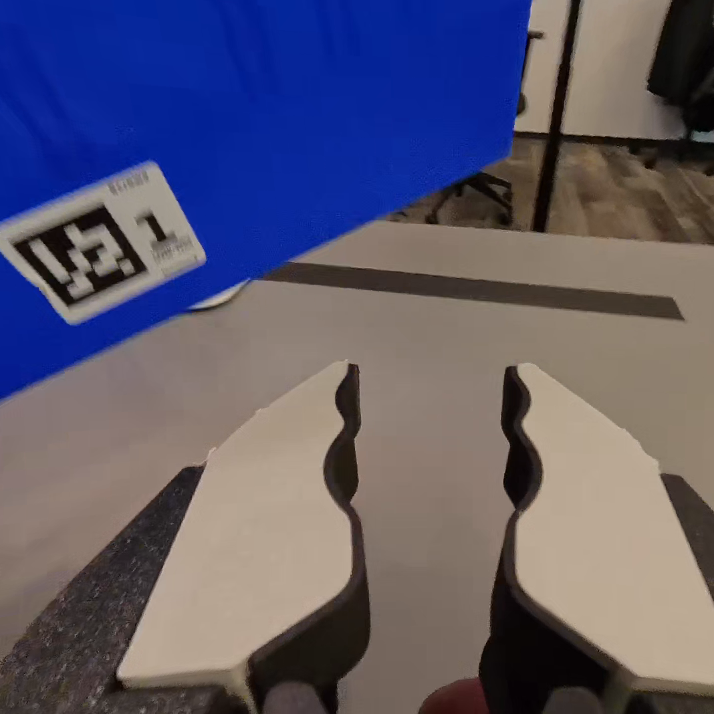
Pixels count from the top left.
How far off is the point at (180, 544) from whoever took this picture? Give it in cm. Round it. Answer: Around 8cm
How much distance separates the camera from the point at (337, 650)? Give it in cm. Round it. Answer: Around 7cm
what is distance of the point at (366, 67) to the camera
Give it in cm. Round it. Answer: Around 15cm
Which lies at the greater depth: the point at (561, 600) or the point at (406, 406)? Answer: The point at (406, 406)
